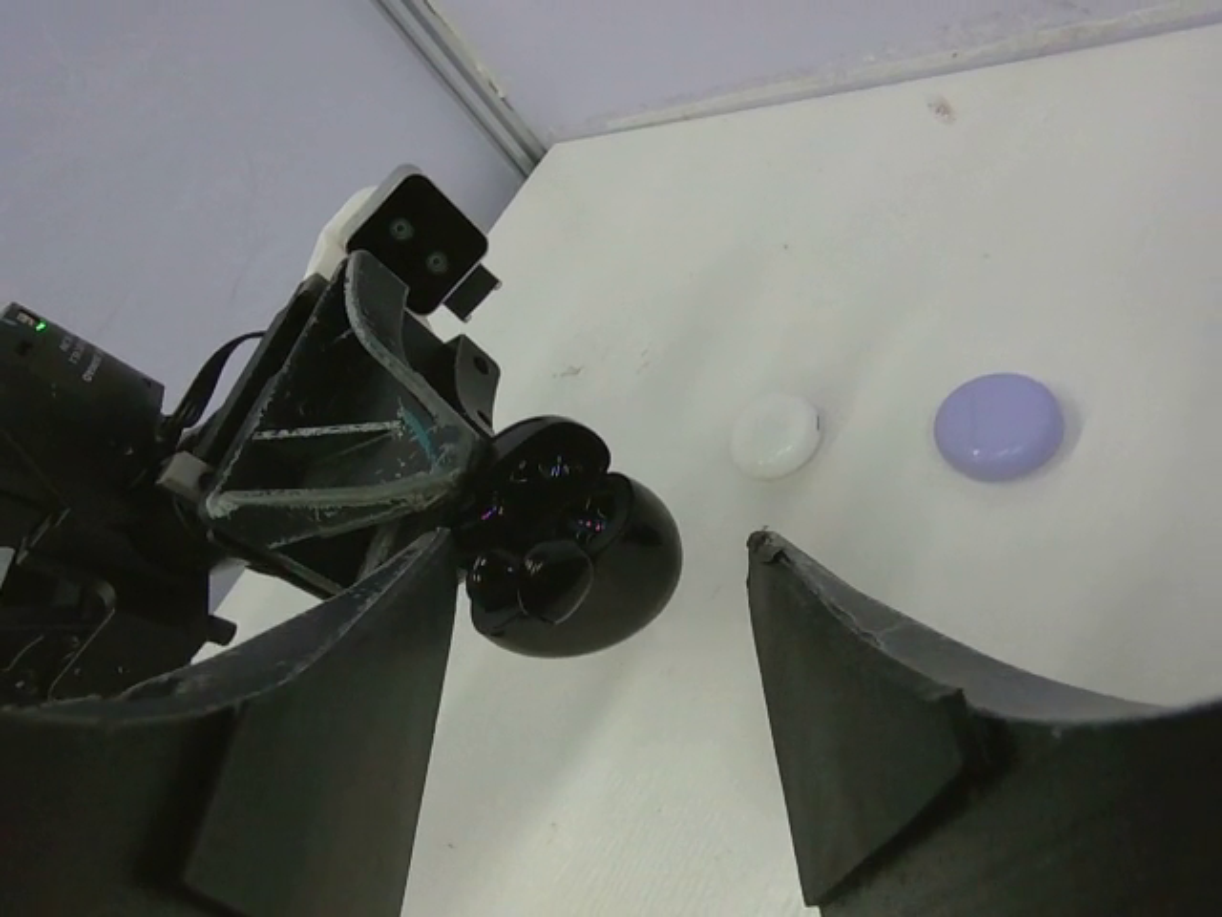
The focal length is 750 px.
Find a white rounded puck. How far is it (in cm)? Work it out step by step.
Location: (774, 440)
Opposite edges: (732, 436), (820, 436)
Apparent size = 820 - 732 = 88 px
Actual size: about 4.9 cm
Distance = focal length * actual size / apparent size = 750 * 4.9 / 88 = 41.8 cm
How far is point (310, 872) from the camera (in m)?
0.078
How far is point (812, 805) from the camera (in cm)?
10.5
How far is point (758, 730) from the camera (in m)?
0.317
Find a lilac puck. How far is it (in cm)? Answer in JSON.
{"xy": [999, 428], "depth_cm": 30.7}
